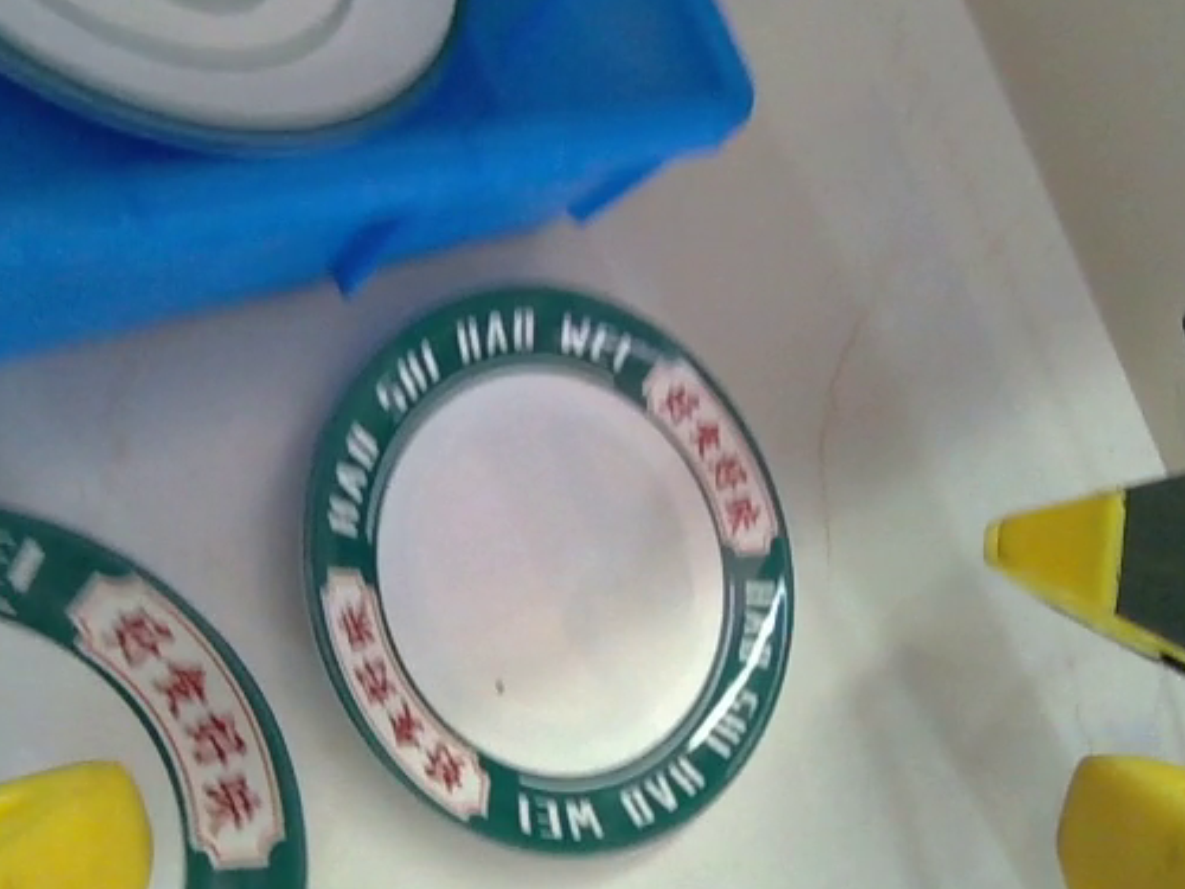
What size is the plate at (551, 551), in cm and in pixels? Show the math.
Physical size ~ 17.6 cm
Edge pixels: (549, 290), (549, 852)
Size in pixels = 852 - 290 = 562 px
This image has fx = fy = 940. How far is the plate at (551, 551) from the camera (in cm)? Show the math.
Depth = focal length * physical size / size in pixels = 940 * 17.6 / 562 = 29.4 cm
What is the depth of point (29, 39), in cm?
23.1
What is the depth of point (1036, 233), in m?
0.552
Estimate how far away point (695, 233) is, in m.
0.384
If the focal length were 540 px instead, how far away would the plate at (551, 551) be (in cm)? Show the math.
Depth = focal length * physical size / size in pixels = 540 * 17.6 / 562 = 16.9 cm
